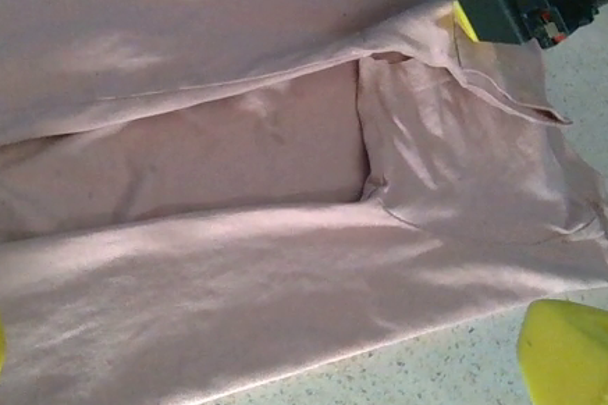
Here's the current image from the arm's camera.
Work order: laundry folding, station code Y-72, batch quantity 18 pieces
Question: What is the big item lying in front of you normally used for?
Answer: Wearing as clothing

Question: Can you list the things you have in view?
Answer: I can see a dusty pink garment, a pale speckled surface, yellow gripper tips and a black device with a yellow part.

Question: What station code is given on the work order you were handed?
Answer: The station code is Y-72.

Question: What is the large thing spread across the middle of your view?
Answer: It is a dusty pink garment.

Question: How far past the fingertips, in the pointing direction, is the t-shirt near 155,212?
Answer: Close to 0.189 meters.

